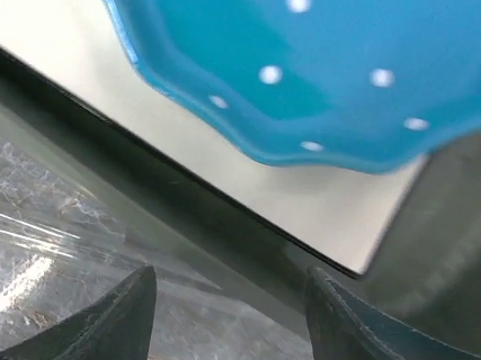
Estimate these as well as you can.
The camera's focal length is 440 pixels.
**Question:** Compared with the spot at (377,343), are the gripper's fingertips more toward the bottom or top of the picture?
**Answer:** top

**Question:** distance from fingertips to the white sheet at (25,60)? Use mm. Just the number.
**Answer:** 111

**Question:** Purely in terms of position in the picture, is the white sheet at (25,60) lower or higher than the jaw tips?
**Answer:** higher

